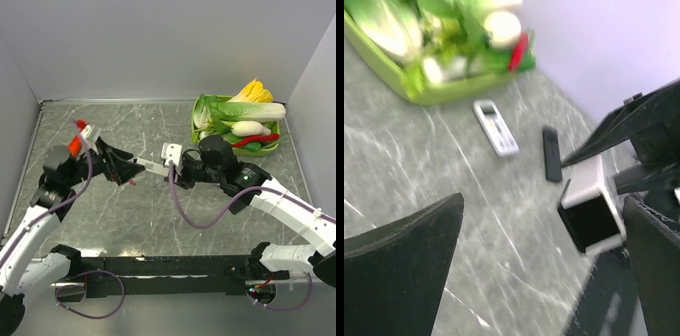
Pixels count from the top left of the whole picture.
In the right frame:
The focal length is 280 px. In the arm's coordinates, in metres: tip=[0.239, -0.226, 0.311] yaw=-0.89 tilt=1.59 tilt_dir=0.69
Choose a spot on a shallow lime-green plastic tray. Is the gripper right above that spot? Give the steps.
Shallow lime-green plastic tray: pixel (449, 90)
Where the gripper would land: (432, 313)
Gap right in the image: about -0.083 m (as if seen from straight overhead; perspective puts the point's pixel right of the landing spot)
Gap up in the image: about 0.330 m
Image right, in the arm's axes = (cos(yaw), sin(yaw)) = (cos(-0.89), sin(-0.89)) = (0.629, -0.777)
Image up, in the arm's axes = (-sin(yaw), cos(yaw)) = (0.777, 0.629)
Move = gap right * image right + gap up * image up = -0.083 * (0.629, -0.777) + 0.330 * (0.777, 0.629) = (0.204, 0.272) m
New position = tip + move = (0.239, -0.226) + (0.204, 0.272) = (0.443, 0.046) m
Length of the move = sqrt(0.204^2 + 0.272^2) = 0.340 m
Lined up (within 0.02 m)? 0.340 >= 0.02, so no
